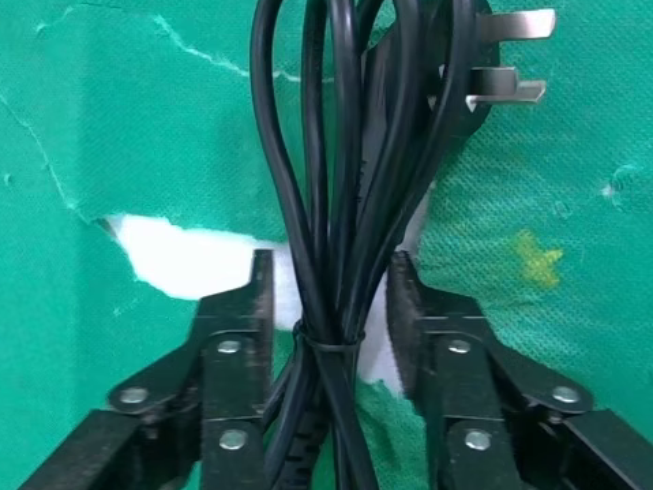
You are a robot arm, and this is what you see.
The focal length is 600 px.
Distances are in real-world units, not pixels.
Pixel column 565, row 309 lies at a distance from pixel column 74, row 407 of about 17 centimetres.
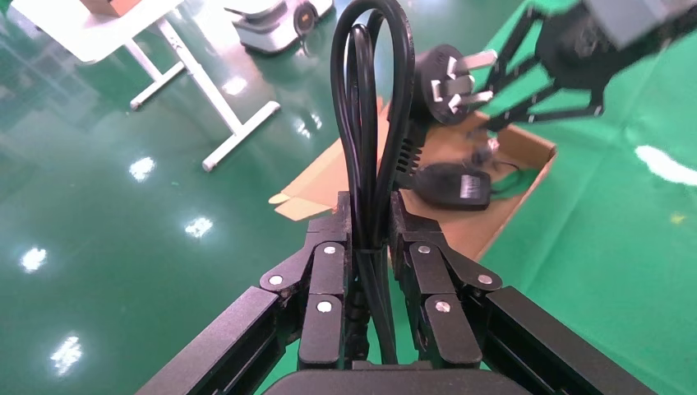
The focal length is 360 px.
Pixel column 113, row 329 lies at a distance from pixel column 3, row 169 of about 60 centimetres.
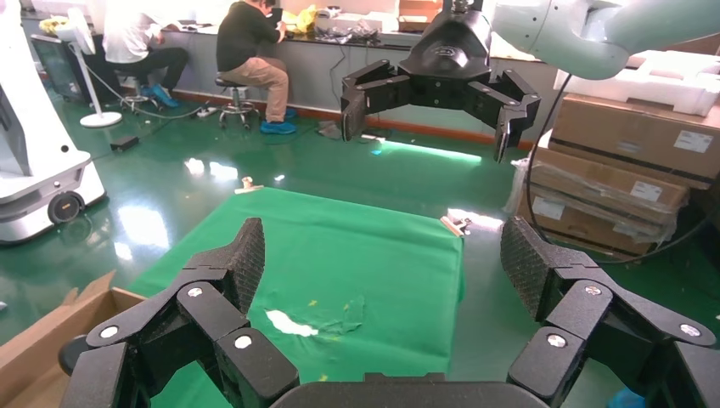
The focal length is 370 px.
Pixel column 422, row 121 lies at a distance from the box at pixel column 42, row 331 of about 314 centimetres.
